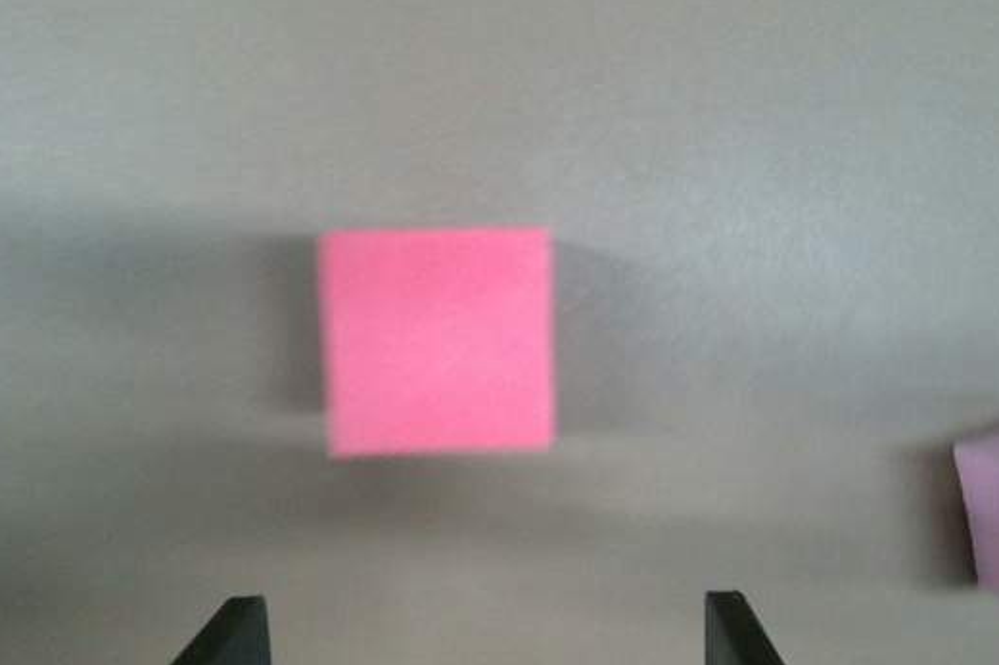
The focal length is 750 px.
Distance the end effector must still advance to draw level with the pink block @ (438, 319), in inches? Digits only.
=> 1.6
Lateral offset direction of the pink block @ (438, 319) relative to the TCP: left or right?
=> left
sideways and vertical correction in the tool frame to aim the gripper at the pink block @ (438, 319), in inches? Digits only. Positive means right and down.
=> (-0.6, -2.3)
